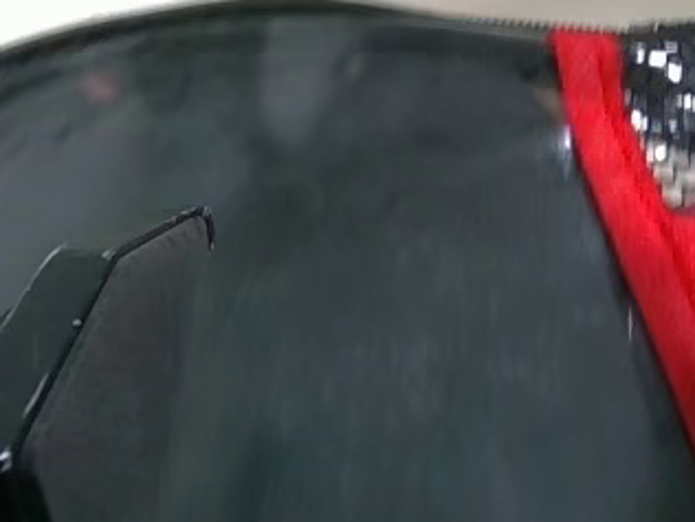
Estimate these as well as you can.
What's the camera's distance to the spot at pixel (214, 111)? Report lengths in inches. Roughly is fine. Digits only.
7
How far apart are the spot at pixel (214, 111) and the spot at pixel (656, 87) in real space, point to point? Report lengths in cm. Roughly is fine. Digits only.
8
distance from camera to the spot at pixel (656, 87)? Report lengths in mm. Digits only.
145
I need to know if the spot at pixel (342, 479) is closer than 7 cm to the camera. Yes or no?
No
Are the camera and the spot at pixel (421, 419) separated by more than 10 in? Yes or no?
No
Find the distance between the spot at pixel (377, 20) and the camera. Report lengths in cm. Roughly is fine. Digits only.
16
